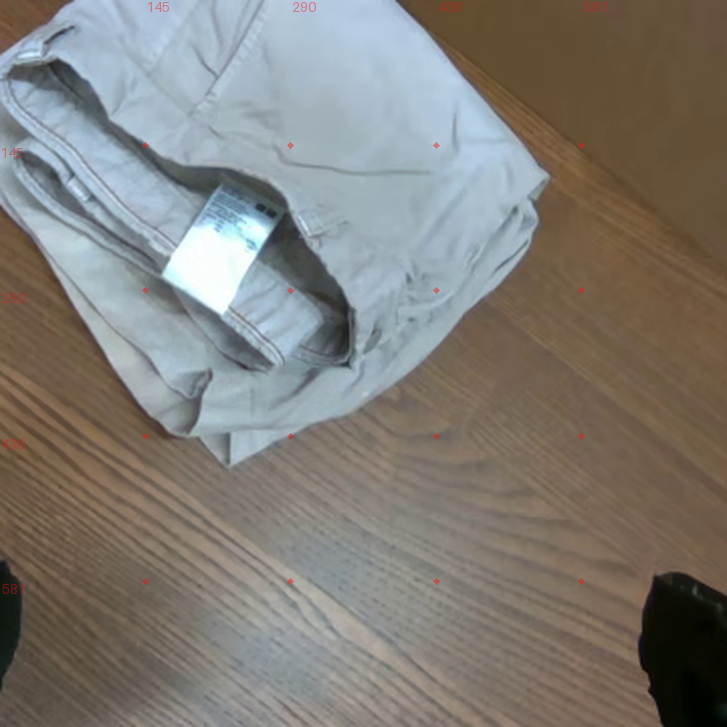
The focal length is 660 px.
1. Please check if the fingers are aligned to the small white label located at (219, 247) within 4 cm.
Nope.
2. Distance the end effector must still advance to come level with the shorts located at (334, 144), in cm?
Around 31.7 cm.
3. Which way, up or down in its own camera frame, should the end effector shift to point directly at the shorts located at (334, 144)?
Up.
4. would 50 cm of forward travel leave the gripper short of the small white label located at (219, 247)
Nope.
